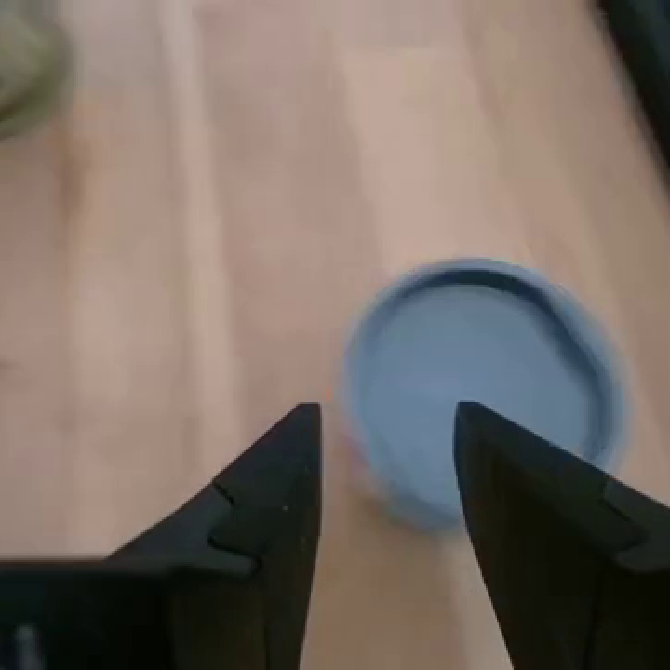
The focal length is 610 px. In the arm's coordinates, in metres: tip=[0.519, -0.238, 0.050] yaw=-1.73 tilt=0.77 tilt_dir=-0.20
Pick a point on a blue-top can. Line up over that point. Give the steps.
Blue-top can: at (486, 380)
Going straight down, the gripper lands at: (378, 471)
Offset right in the picture ≈ 0.028 m
Offset up in the picture ≈ 0.023 m
Picture right, in the arm's axes = (cos(yaw), sin(yaw)) = (cos(-1.73), sin(-1.73)) = (-0.159, -0.987)
Picture up, in the arm's axes = (-sin(yaw), cos(yaw)) = (0.987, -0.159)
Move = offset right * picture right + offset up * picture up = 0.028 * (-0.159, -0.987) + 0.023 * (0.987, -0.159) = (0.018, -0.031) m
Goal = tip + move = (0.519, -0.238) + (0.018, -0.031) = (0.537, -0.269) m
Length of the move = sqrt(0.018^2 + (-0.031)^2) = 0.036 m
Lined up to begin with (within 0.02 m)? 0.036 >= 0.02, so no
